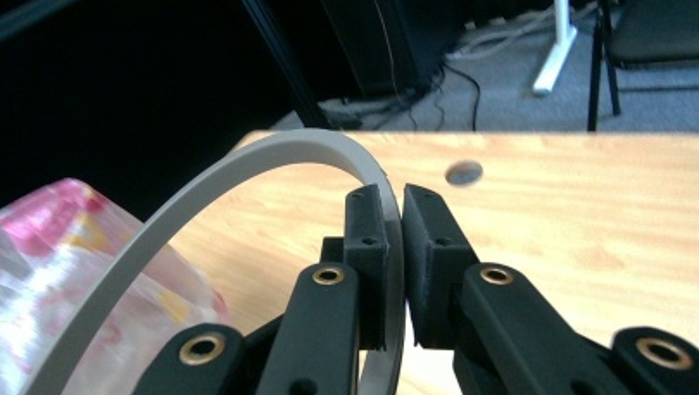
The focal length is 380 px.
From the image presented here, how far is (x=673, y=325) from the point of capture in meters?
0.29

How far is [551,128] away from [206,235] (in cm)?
123.3

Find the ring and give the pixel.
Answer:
(247, 178)

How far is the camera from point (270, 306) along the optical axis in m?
0.48

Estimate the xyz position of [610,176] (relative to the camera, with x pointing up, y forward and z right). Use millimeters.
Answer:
(23, 405, 285)

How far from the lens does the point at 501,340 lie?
0.189 ft

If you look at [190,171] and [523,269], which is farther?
[190,171]

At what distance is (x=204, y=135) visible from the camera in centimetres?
156.2

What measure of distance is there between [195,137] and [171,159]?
136 mm

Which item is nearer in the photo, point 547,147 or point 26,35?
point 547,147

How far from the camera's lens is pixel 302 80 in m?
1.71

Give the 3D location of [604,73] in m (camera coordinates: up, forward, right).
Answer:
(0.477, 1.425, 0.981)

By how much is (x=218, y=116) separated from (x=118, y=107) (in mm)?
396

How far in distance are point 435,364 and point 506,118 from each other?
1.34 metres

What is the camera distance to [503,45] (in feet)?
6.12

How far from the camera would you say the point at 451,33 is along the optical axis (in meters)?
1.97

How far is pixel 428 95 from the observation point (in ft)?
6.02

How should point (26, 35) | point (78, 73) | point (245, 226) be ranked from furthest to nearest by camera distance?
1. point (78, 73)
2. point (26, 35)
3. point (245, 226)
